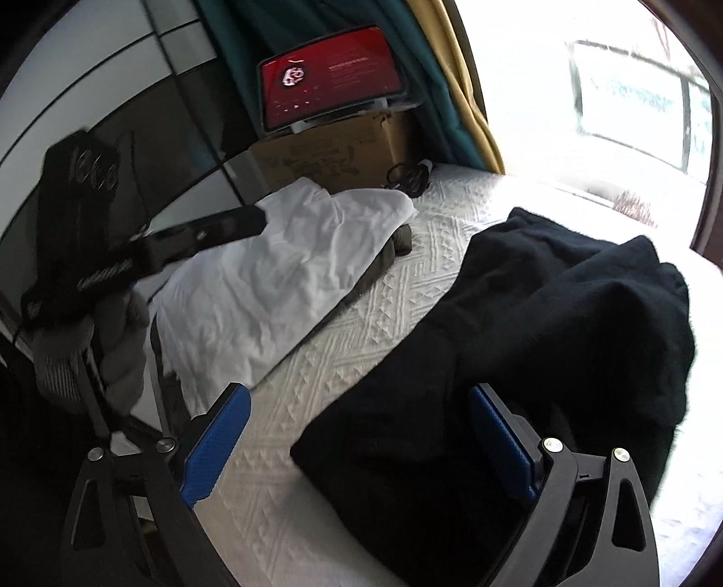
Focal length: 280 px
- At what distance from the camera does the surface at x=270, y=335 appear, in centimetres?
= 25.2
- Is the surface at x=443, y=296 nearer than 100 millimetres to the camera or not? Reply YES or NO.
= NO
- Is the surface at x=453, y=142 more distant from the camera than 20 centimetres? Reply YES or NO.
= YES
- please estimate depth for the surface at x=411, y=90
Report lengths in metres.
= 0.312
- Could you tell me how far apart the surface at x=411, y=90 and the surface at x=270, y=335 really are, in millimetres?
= 388
